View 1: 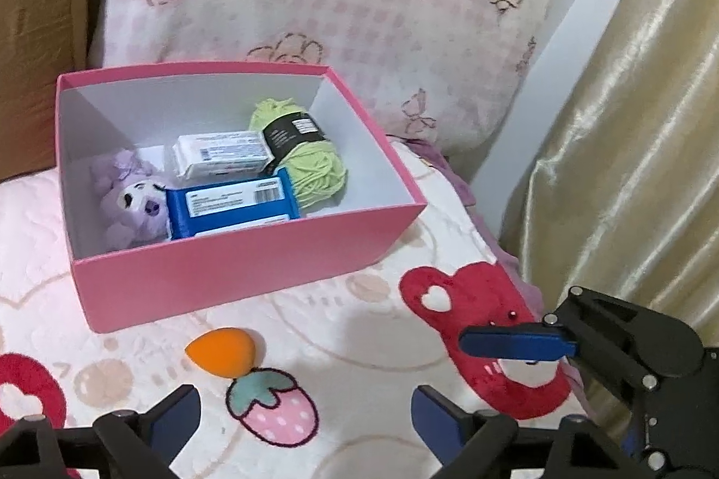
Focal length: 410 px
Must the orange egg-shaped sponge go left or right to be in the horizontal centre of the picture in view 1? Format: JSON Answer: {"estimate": "right"}
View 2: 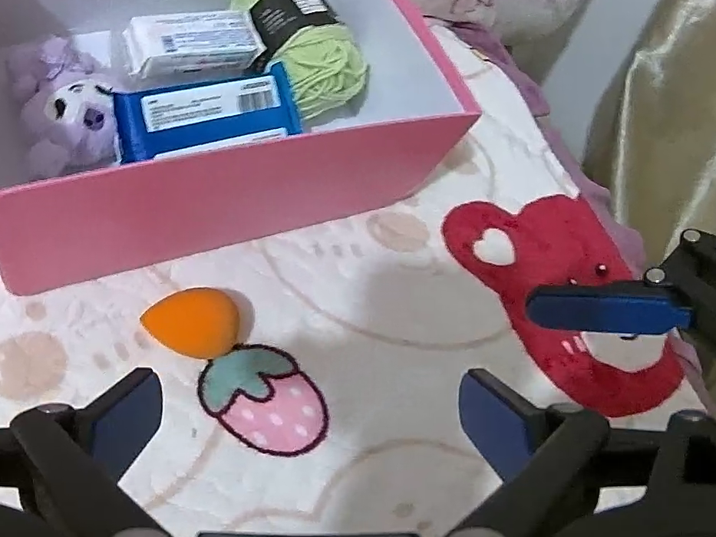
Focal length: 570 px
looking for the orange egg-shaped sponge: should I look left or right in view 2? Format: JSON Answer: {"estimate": "left"}
